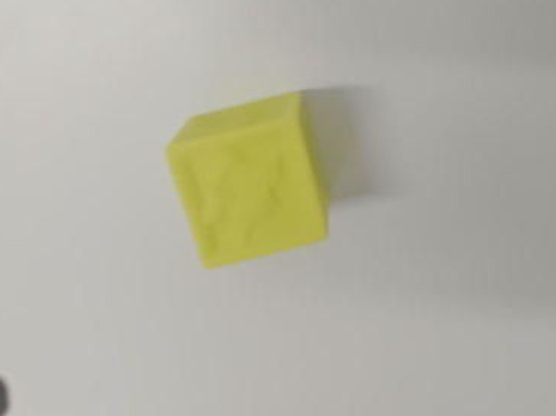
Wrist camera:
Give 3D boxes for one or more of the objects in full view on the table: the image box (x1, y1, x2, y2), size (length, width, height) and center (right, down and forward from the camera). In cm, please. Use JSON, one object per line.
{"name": "yellow cube", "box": [167, 92, 329, 268], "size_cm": [5.6, 5.5, 5.8], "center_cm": [-0.8, -1.6, 33.0]}

